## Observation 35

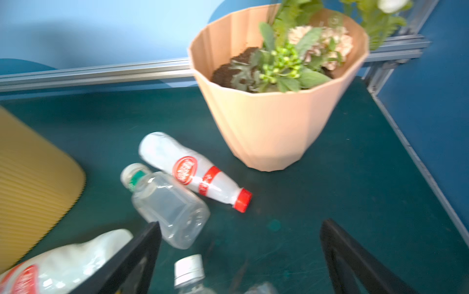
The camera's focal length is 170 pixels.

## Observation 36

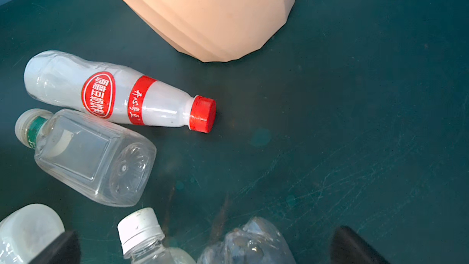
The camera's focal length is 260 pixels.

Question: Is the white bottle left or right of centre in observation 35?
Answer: Left

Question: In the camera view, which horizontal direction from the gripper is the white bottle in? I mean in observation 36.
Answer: Left

